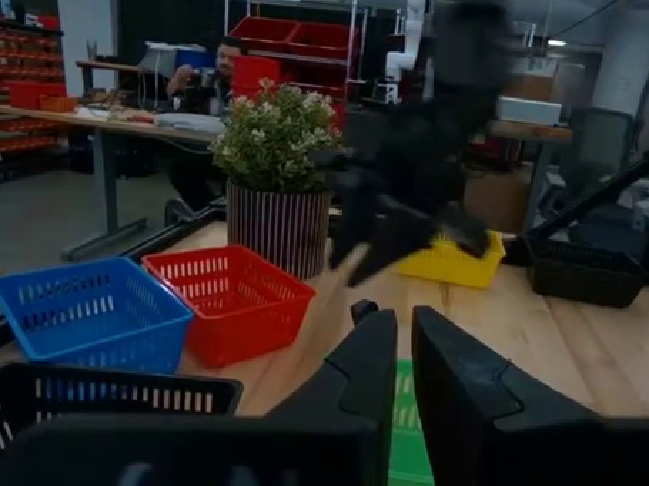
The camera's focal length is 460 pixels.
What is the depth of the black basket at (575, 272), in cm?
65.6
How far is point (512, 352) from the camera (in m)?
0.520
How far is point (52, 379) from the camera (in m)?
0.288
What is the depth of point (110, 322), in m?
0.463
